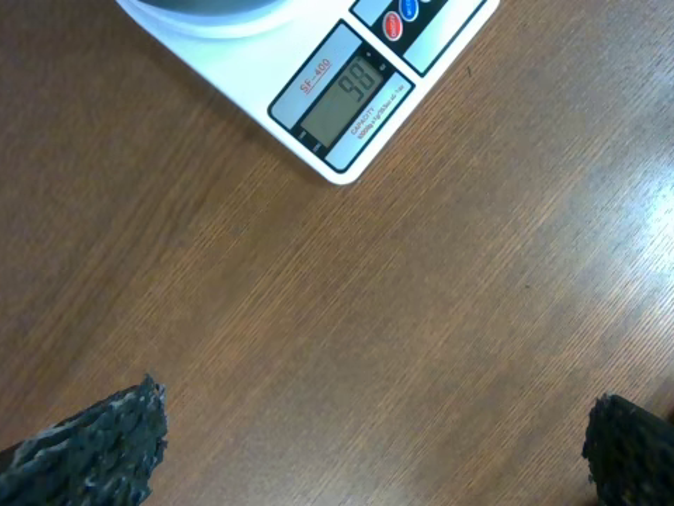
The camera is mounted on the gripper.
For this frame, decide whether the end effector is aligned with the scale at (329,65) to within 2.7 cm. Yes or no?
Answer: No
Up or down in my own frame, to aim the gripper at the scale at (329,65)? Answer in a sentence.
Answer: In the gripper frame, the vertical direction toward the scale at (329,65) is up.
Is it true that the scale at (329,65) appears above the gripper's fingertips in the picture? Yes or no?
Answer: Yes.
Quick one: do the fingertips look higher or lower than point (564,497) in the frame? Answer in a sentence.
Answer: In the frame, the fingertips appear higher than point (564,497).
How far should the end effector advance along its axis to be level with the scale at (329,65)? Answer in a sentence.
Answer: Only counting the approach direction, the scale at (329,65) is forward of the fingertip plane by 20.5 cm.
